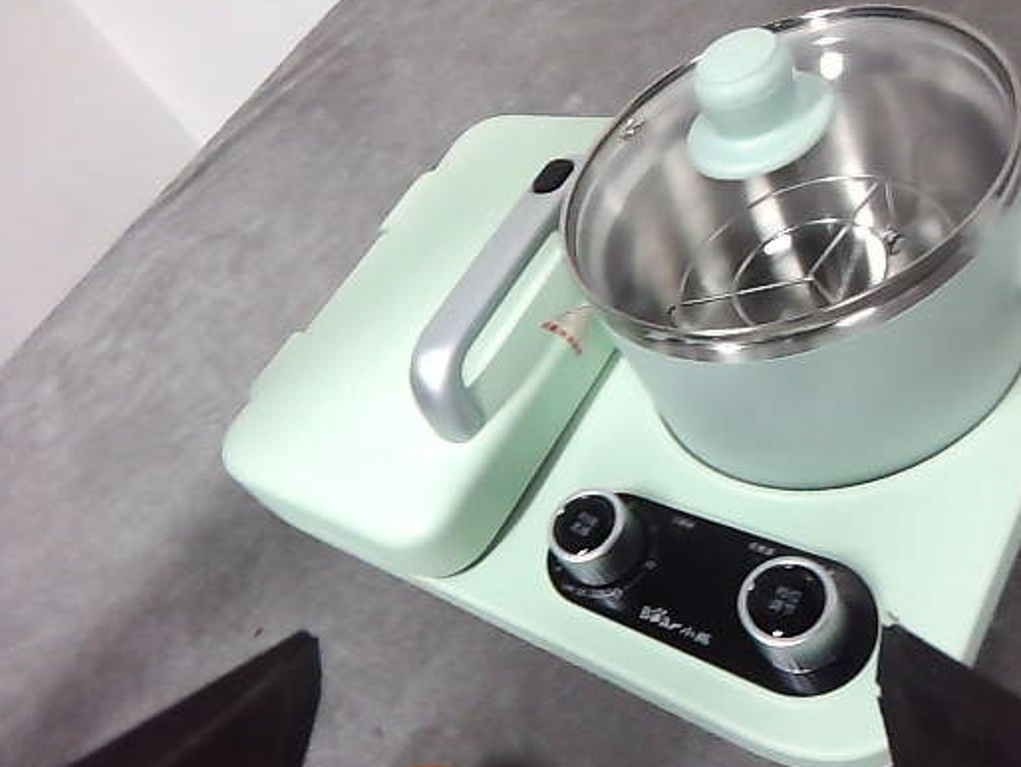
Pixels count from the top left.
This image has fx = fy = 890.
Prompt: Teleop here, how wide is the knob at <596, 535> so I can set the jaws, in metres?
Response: 0.03 metres

